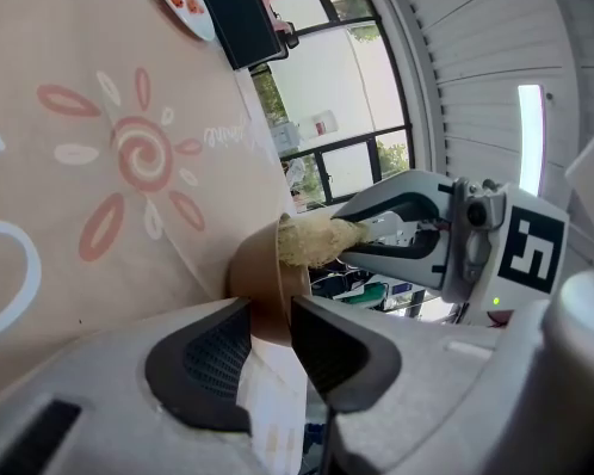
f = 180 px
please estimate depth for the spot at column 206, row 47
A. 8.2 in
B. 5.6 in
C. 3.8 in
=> B.
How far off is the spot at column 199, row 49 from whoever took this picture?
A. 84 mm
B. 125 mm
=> B.
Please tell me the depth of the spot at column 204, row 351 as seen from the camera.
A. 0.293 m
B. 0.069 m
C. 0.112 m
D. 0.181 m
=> B.
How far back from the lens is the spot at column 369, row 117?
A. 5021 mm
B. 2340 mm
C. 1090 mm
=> B.
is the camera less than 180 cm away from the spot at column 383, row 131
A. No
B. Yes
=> A.
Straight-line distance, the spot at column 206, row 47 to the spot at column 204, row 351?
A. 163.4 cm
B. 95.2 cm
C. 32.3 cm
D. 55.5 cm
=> C.
